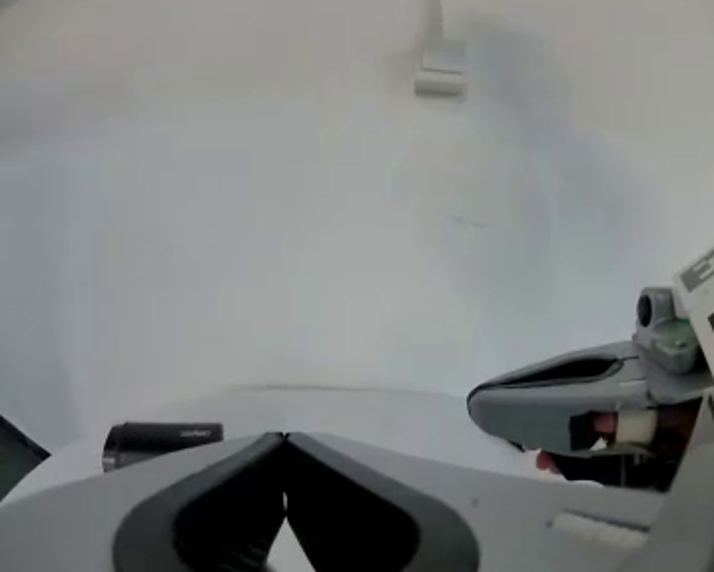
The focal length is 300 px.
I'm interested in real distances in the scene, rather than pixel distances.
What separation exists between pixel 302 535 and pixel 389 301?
467 millimetres

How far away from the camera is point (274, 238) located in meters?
0.541

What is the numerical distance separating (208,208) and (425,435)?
56.2 cm

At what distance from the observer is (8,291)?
60.9 centimetres

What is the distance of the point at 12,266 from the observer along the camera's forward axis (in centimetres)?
59.4

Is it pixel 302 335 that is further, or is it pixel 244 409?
pixel 302 335

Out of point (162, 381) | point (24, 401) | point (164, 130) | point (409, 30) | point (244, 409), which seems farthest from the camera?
point (24, 401)

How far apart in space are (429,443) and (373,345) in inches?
7.92

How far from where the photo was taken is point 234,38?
0.488 meters

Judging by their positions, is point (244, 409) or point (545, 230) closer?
point (244, 409)

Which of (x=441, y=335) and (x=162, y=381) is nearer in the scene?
(x=441, y=335)

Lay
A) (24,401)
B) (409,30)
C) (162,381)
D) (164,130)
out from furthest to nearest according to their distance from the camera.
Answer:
(24,401)
(162,381)
(164,130)
(409,30)

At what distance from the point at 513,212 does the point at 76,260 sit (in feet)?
3.306

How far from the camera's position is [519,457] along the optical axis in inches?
15.55

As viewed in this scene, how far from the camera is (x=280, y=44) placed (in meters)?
0.488

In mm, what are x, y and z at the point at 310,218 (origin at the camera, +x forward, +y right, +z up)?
(533, -82, 124)

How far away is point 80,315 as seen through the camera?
59.5 cm

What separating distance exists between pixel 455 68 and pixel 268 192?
0.392m

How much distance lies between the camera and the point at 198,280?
56.0 centimetres

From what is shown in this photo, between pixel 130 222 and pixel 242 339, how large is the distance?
384mm

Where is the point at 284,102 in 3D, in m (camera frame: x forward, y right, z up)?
(0.505, -0.123, 0.349)

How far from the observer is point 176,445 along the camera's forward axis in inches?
9.05

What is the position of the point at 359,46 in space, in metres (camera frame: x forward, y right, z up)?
(0.485, 0.026, 0.445)
